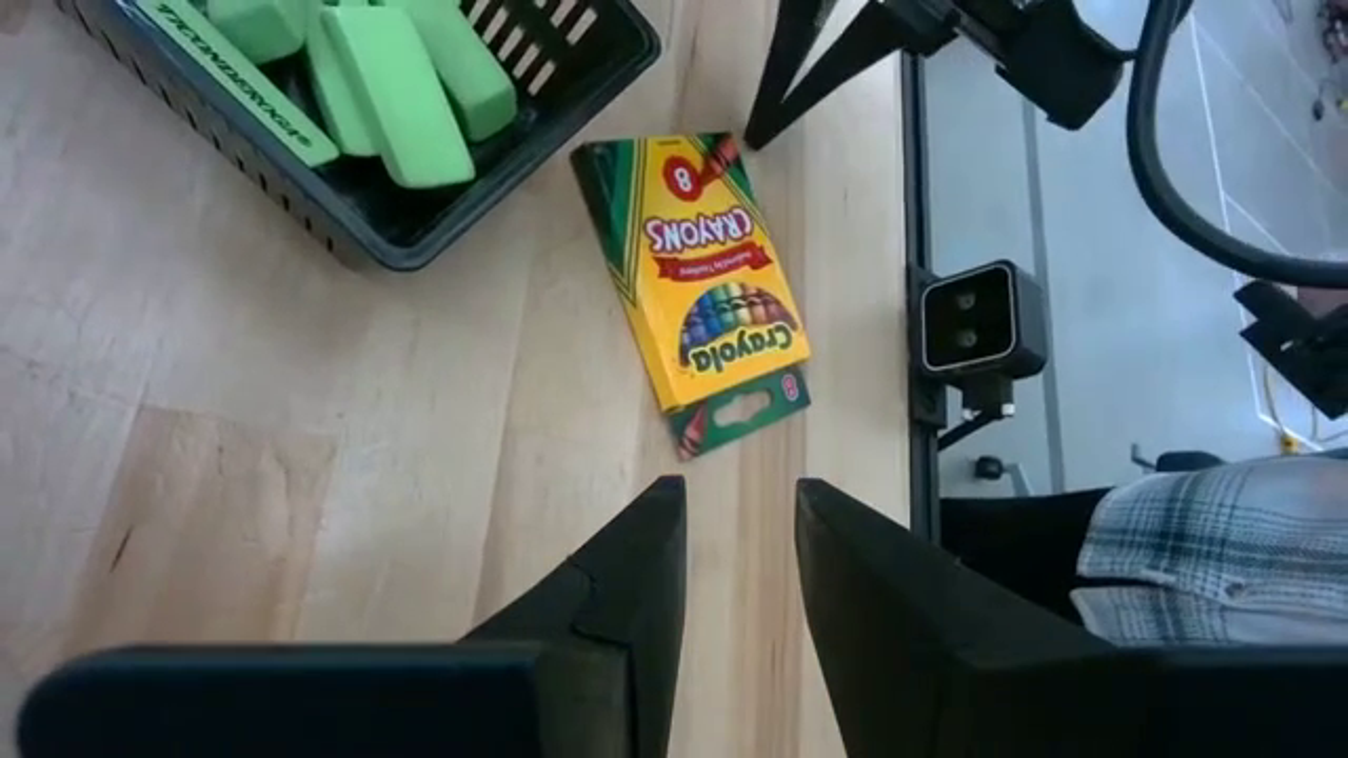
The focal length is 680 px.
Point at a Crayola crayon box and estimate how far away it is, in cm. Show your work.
Position in the image: (700, 281)
Endpoints: (647, 140), (754, 428)
Size in pixels = √((754 − 647)² + (428 − 140)²) = 307 px
Physical size ≈ 11.4 cm
Distance from the camera = focal length × physical size / size in pixels = 680 × 11.4 / 307 = 25.3 cm
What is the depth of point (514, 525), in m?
0.20
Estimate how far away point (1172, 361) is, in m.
2.54
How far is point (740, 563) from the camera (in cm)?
24.4
